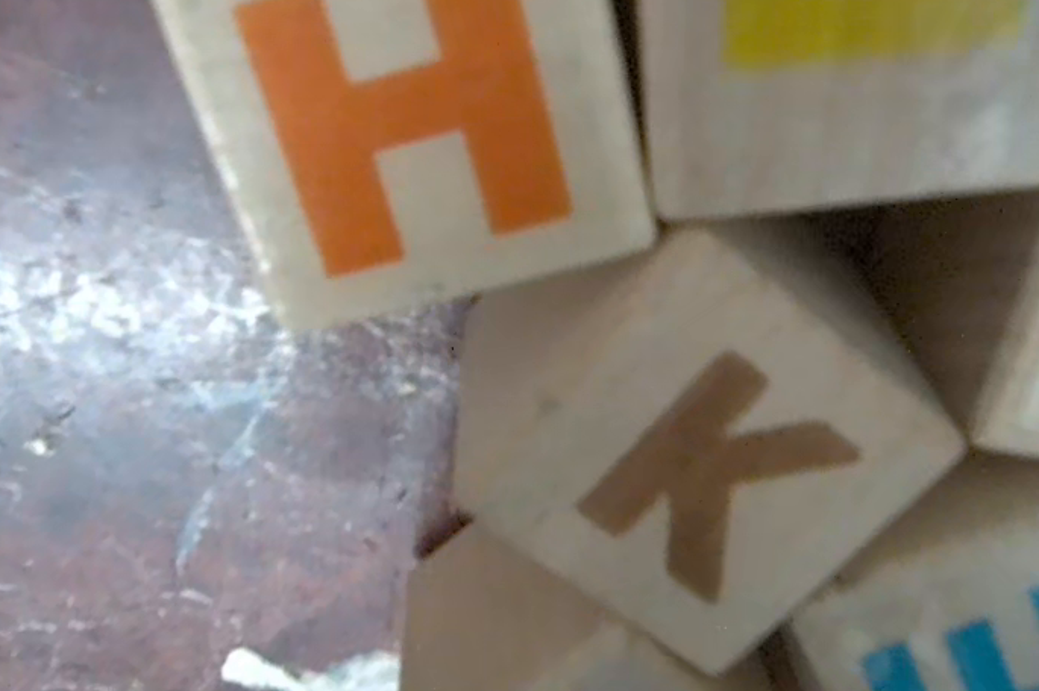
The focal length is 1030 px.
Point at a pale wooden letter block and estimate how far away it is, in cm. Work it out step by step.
Position in the image: (386, 8)
Opposite edges: (207, 136), (610, 13)
Size in pixels = √((610 - 207)² + (136 - 13)²) = 421 px
Physical size ≈ 2.9 cm
Depth = focal length · physical size / size in pixels = 1030 · 2.9 / 421 = 7.1 cm
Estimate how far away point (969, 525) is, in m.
0.086
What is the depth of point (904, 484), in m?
0.083
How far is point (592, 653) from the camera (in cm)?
9.2
